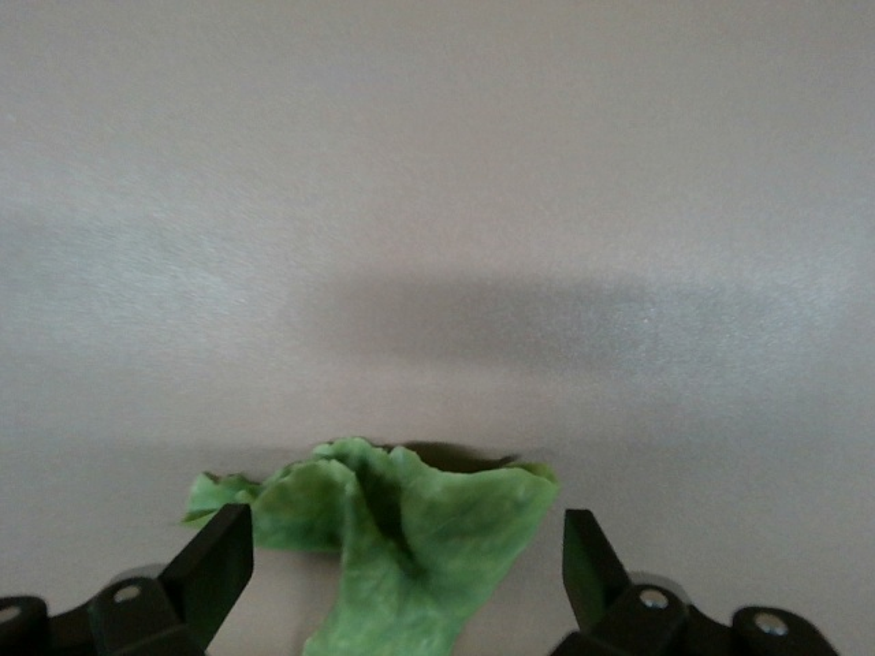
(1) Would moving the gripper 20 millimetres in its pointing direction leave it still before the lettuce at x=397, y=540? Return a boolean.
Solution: false
